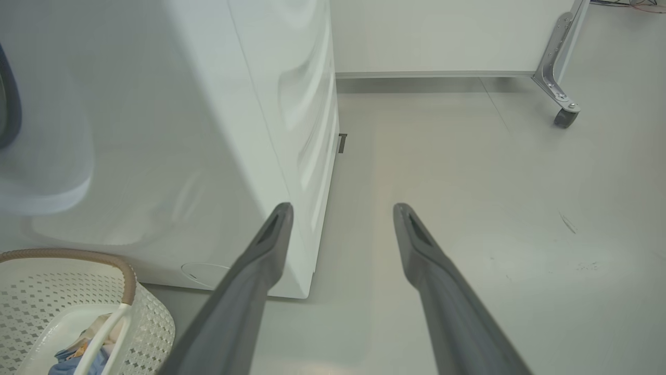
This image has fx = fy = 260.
What's the as-the-crow-flies distance from the spot at pixel 503,139 to the caster at 564,117?
1. 16.7cm
2. 29.9cm
Answer: 1
I want to know how far the caster at 564,117 is from the camera.
1. 61.3cm
2. 125.4cm
3. 29.9cm
Answer: 1
Give the depth of the spot at pixel 375,140 relative to the camera.
1. 24.1cm
2. 65.9cm
3. 39.8cm
4. 108.9cm
Answer: 2
Does the spot at pixel 180,179 fall at a range of less than 10cm from the camera?
1. No
2. Yes
Answer: 1
Measure the straight-line distance from the spot at pixel 180,179 to the spot at pixel 525,149.
1. 41.4cm
2. 70.1cm
Answer: 2
I need to know which of the spot at pixel 512,218 and the spot at pixel 503,139 is farther from the camera.
1. the spot at pixel 503,139
2. the spot at pixel 512,218
Answer: 1
